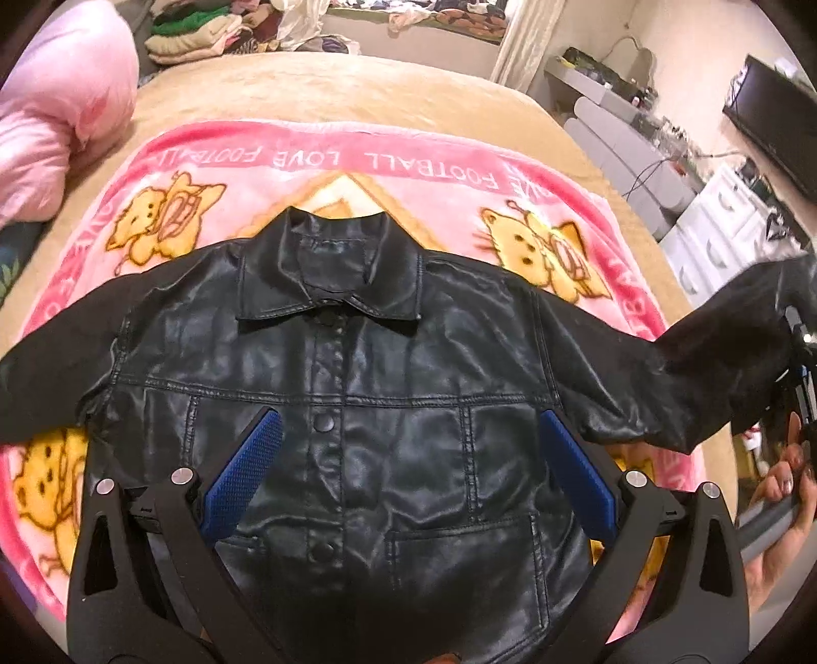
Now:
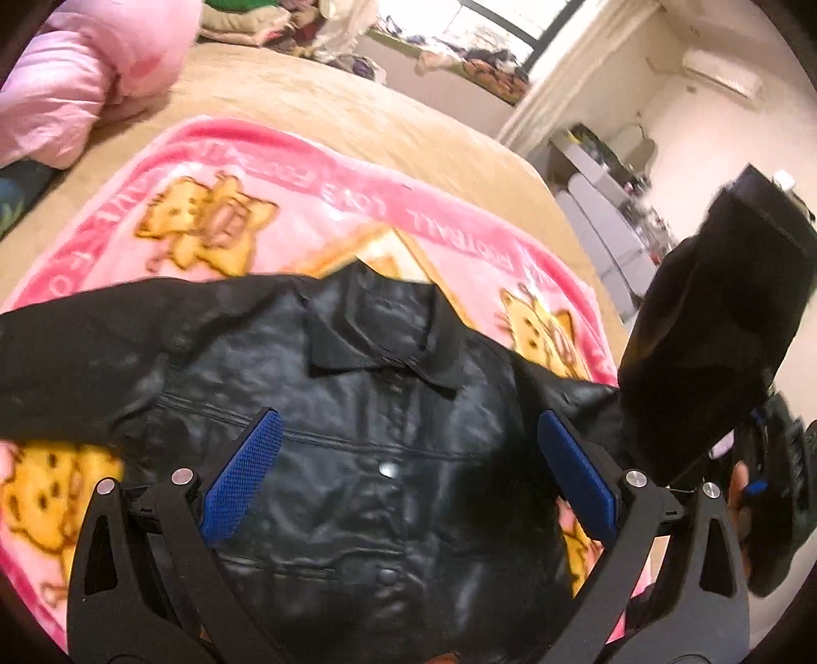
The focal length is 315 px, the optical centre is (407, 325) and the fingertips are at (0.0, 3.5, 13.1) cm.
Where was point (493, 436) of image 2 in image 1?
[470, 375]
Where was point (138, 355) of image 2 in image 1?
[98, 346]
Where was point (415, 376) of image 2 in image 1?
[360, 314]
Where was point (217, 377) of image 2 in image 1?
[159, 349]
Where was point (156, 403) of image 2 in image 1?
[110, 382]
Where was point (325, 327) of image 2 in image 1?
[253, 280]
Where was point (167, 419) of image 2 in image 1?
[117, 393]
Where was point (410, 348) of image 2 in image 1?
[354, 283]
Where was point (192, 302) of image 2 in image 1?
[136, 288]
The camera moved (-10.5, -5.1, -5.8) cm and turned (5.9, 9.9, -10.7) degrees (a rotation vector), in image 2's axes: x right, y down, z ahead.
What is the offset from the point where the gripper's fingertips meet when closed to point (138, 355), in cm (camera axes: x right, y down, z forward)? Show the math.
Match in image 1: (98, 346)
Lens distortion: too large to triangulate
Depth ≈ 20.3 cm
Right of the camera ≈ -24.0 cm
Down from the camera ≈ 2.7 cm
Offset = (right, down, depth) − fingertips = (-24.0, 2.7, 20.3) − (0.0, 3.5, 13.1) = (-24.0, -0.8, 7.2) cm
If I closed now, would that point be between the fingertips? no
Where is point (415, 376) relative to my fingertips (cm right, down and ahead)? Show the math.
Match in image 1: (360, 314)
Lens distortion: small
Without the rotation = (360, 314) rotated by (-5.9, -9.9, 10.7) degrees = (303, 332)
Shift in x = 303 − 415 = -112 px
Pixels from centre = 303 − 407 = -104 px
Depth = (focal length × move right − pixels from centre × move ahead) / shift = (315 × (-10.5) − (-104) × (-5.8)) / (-112) = (-3307.5 − 603.2) / (-112) = -3910.7 / (-112) = 34.9 cm
Right of the camera = (x − centre x) × depth / focal length = (415 − 407) × 34.9 / 315 = 0.9 cm
Down from the camera = (y − centre y) × depth / focal length = (376 − 325) × 34.9 / 315 = 5.7 cm
Offset = (right, down, depth) − fingertips = (0.9, 5.7, 34.9) − (0.0, 3.5, 13.1) = (0.9, 2.2, 21.8) cm
If I closed now, would that point be between the fingertips? no
